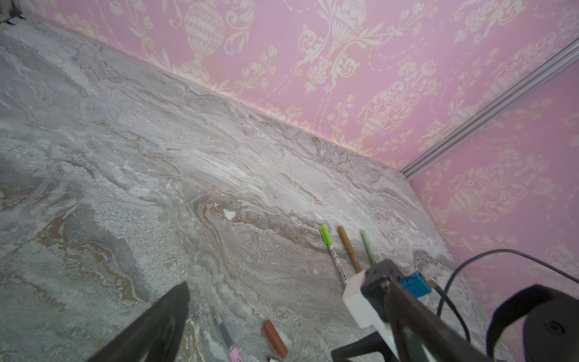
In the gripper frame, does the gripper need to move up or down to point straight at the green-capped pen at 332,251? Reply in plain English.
In the gripper's frame, the vertical direction toward the green-capped pen at 332,251 is down.
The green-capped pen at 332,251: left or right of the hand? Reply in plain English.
Compared with the jaws, the green-capped pen at 332,251 is off to the right.
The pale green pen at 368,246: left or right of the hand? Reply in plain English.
Compared with the jaws, the pale green pen at 368,246 is off to the right.
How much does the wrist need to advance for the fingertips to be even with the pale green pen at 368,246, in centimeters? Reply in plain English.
Depth-wise, along the approach, the pale green pen at 368,246 lies in front of the fingers by 28.1 cm.
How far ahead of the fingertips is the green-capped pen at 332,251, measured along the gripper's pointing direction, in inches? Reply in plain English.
Moving straight along its axis, the tool tip reaches the level of the green-capped pen at 332,251 after 9.1 in.
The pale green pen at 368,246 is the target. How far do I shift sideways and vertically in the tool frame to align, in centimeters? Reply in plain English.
Aligning the claw with the pale green pen at 368,246 in the gripper's own frame takes 18.4 cm to the right and 24.9 cm down.
